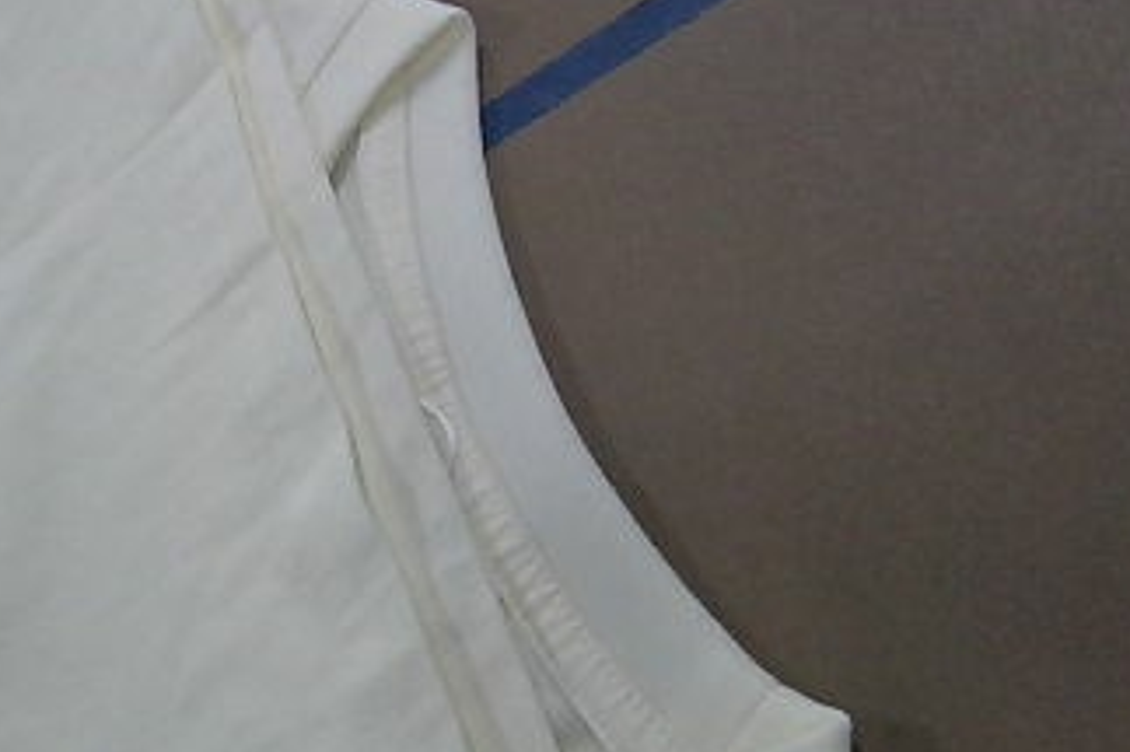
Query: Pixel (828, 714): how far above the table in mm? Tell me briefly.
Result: It's 0 millimeters up.
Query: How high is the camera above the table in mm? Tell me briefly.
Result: The camera is at 256 millimeters.
